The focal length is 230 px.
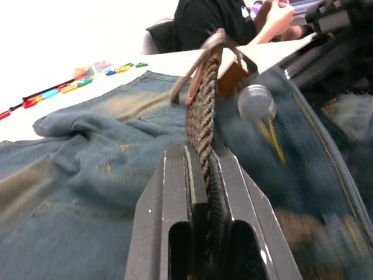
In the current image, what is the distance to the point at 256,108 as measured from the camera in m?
0.11

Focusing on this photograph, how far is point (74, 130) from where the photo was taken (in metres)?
0.31

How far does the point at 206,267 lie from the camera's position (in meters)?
0.07

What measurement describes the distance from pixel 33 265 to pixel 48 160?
143 mm

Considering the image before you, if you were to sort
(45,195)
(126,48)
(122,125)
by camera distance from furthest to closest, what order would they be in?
(126,48), (122,125), (45,195)

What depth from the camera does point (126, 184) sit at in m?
0.21

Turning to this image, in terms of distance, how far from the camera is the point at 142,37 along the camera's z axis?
0.91m

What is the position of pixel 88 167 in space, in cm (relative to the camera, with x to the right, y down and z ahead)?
(-10.6, 3.1, 24.9)

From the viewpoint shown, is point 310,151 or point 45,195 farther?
point 45,195

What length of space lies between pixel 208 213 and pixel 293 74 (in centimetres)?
9.6

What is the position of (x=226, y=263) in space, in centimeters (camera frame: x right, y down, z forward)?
(1.2, 3.5, 6.5)

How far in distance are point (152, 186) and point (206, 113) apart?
0.04 m

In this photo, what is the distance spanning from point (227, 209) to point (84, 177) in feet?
0.70

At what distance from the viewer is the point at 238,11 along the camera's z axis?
0.90 m

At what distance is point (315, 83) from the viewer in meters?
0.13

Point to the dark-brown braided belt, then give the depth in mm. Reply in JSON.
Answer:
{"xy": [201, 131], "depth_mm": 85}

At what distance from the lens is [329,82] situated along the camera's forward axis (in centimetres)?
12.9

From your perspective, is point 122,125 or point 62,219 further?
point 122,125
